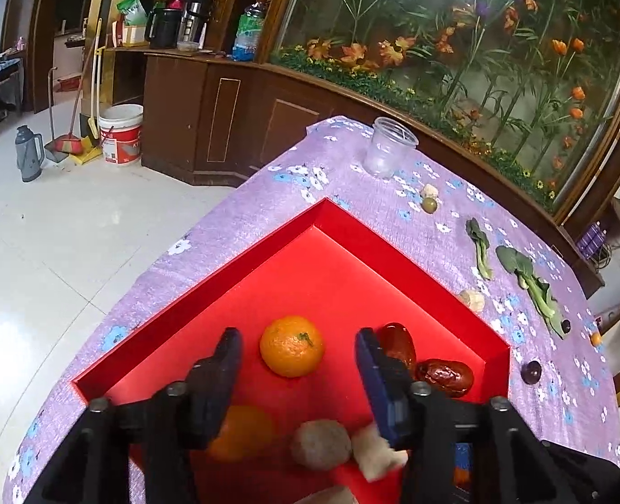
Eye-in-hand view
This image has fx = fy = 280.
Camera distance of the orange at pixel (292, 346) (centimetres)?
14.3 cm
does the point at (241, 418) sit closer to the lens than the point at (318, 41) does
yes
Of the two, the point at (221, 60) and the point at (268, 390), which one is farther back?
the point at (221, 60)
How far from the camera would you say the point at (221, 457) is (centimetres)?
9.8 cm
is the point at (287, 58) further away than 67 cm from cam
yes
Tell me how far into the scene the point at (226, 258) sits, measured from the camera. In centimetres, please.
22.0 cm
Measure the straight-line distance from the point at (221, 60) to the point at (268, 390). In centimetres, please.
136.4 cm
